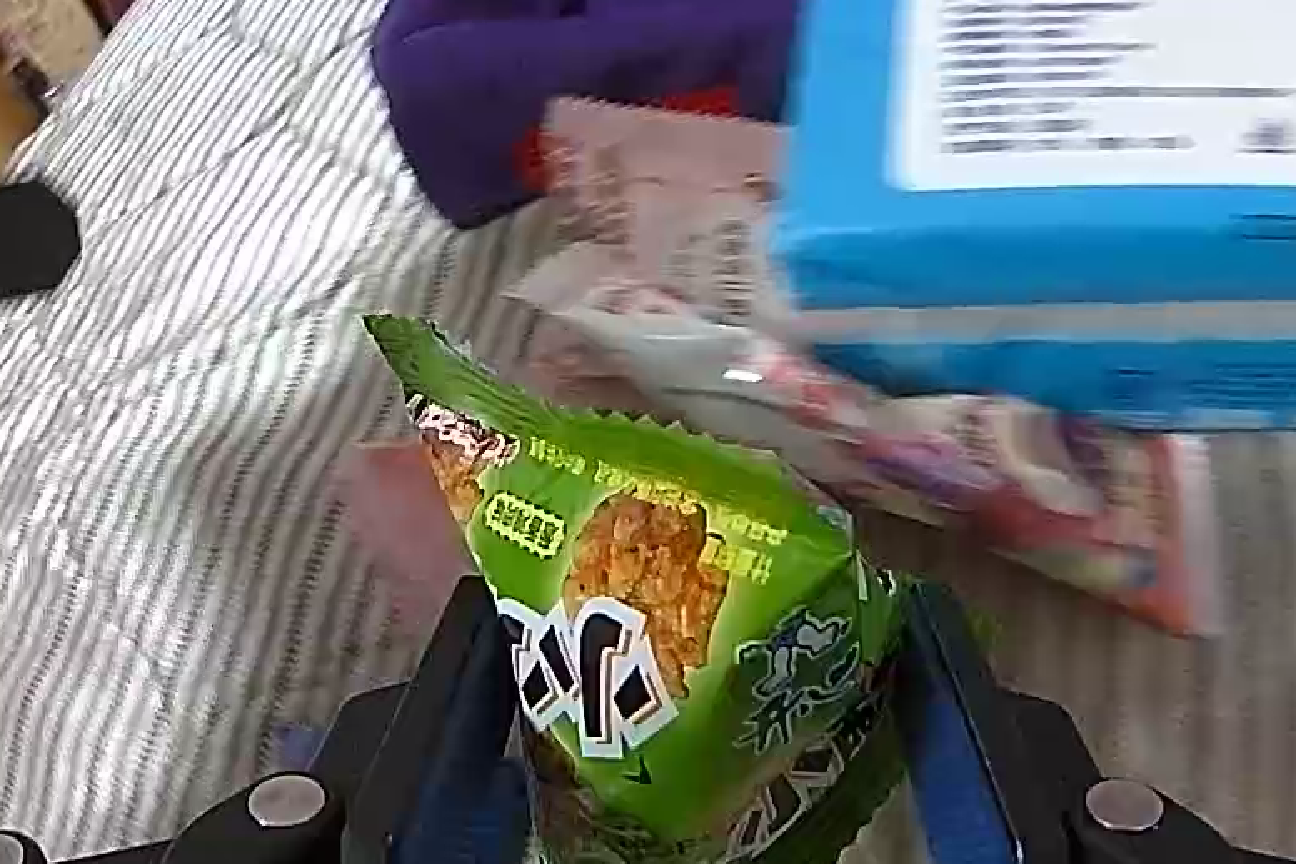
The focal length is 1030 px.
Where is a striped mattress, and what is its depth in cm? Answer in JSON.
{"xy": [102, 476], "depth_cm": 24.4}
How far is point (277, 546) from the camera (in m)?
0.214
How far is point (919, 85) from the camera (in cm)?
16.3
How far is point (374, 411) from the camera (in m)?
0.234
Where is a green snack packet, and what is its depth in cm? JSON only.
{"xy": [686, 642], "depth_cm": 8.9}
